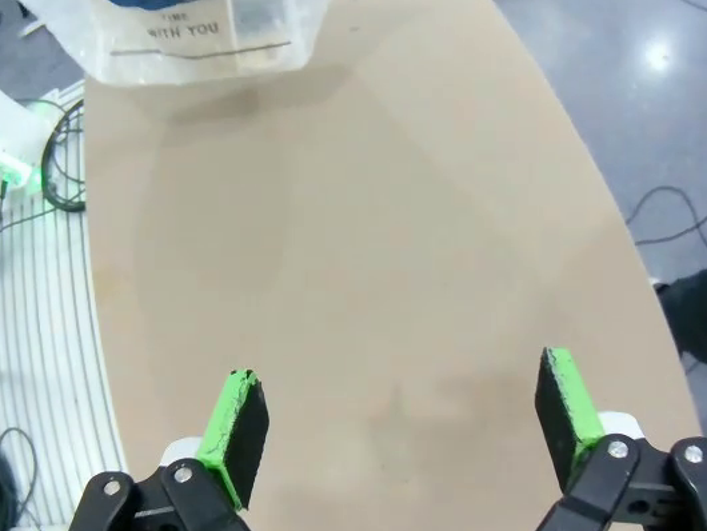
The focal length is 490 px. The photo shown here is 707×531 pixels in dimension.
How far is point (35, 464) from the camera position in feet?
2.060

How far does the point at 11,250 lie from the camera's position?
747mm

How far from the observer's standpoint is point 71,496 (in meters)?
0.605

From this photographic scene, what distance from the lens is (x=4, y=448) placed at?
2.119 ft

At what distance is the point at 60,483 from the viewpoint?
0.612 metres

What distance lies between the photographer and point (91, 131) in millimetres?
582

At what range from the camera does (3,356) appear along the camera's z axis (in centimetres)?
69.0
